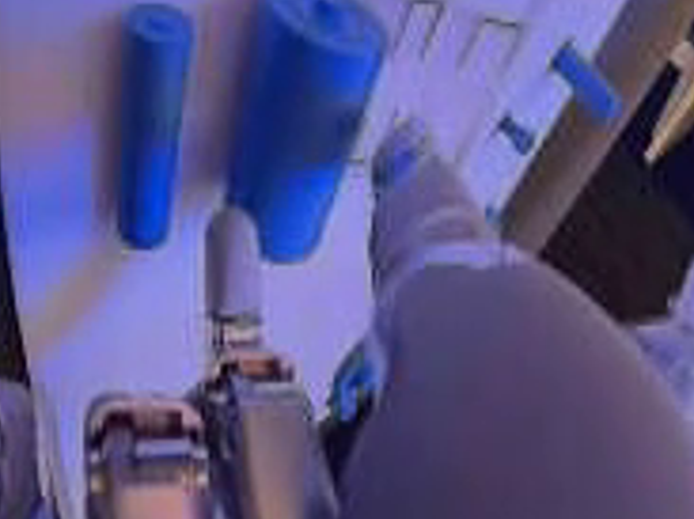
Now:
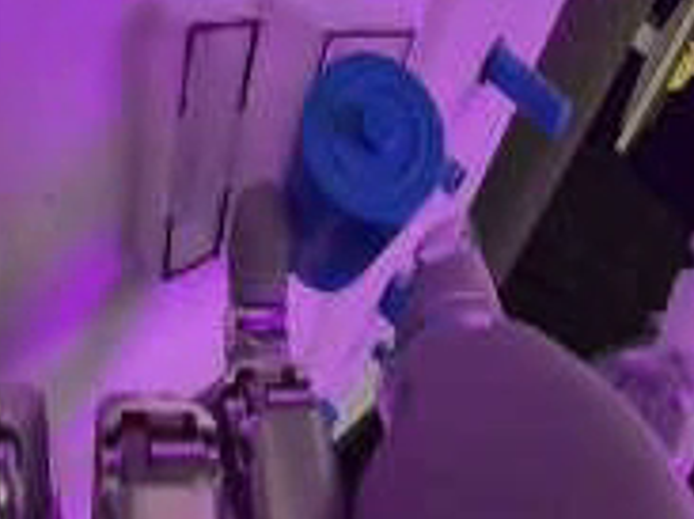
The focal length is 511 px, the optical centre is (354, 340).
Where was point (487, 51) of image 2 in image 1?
[560, 46]
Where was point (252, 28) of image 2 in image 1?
[441, 4]
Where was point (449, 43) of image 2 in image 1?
[536, 36]
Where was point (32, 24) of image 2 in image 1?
out of view
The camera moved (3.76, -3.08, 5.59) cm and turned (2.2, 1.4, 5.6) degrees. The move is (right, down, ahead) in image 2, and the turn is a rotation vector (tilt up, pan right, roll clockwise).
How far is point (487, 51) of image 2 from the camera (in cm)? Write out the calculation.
Match in image 1: (560, 46)
Lens distortion: too large to triangulate
Depth by eye ≈ 22.0 cm
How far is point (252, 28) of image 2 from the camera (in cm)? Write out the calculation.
Match in image 1: (441, 4)
Lens distortion: too large to triangulate
Depth by eye ≈ 9.9 cm
